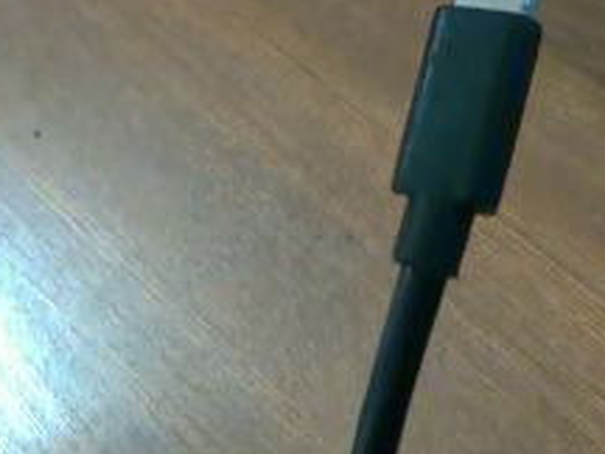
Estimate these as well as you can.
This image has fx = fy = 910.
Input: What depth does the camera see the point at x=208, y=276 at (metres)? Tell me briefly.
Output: Estimated at 0.356 meters.
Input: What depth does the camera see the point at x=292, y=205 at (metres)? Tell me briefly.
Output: Estimated at 0.354 meters.
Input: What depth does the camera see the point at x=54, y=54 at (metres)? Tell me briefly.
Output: Estimated at 0.420 meters.
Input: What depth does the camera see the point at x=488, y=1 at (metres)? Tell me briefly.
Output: Estimated at 0.094 meters.
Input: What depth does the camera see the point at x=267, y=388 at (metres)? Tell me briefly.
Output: Estimated at 0.332 meters.
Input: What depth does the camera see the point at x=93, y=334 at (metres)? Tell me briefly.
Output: Estimated at 0.365 meters.
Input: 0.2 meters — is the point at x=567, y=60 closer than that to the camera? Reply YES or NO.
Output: NO
